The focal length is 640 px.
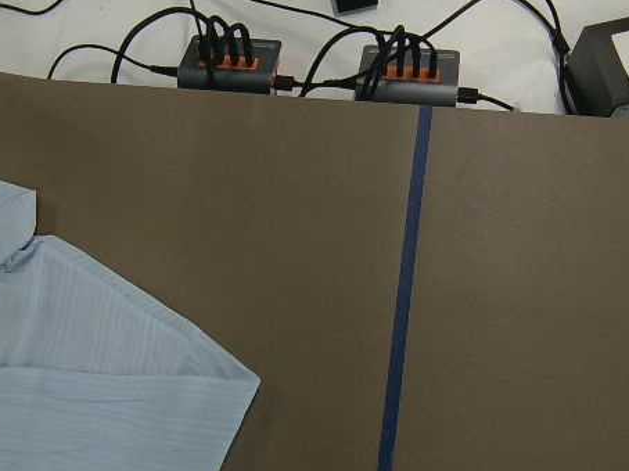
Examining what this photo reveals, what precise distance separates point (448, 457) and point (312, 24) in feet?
1.47

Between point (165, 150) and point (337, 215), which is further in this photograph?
point (165, 150)

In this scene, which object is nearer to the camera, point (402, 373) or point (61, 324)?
point (402, 373)

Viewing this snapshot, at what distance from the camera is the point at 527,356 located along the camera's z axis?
442mm

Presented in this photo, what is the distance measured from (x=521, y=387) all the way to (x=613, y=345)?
0.229 ft

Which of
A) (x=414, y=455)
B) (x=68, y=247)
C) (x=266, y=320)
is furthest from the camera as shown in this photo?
(x=68, y=247)

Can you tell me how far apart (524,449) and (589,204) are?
184 millimetres

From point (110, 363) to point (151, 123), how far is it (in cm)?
19.6

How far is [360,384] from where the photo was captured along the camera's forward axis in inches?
17.58

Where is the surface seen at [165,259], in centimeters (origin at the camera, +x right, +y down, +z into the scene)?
(-11.4, 1.9, 49.0)

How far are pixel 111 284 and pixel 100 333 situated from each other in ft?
0.12

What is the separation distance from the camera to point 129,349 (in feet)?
1.54

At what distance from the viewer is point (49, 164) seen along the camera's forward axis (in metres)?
0.53

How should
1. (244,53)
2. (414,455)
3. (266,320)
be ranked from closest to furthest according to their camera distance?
1. (414,455)
2. (266,320)
3. (244,53)

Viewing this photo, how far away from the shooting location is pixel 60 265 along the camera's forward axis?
1.629 feet

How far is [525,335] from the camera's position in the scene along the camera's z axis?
44.7 cm

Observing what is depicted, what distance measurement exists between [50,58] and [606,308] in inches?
23.25

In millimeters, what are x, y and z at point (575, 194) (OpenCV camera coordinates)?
(193, -30, 476)

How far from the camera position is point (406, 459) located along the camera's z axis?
42.8 cm

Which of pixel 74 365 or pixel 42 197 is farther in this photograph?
pixel 42 197

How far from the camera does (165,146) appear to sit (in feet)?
1.71

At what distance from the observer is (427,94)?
1.948 feet

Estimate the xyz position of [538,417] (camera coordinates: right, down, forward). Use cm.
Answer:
(15.1, 12.3, 42.9)
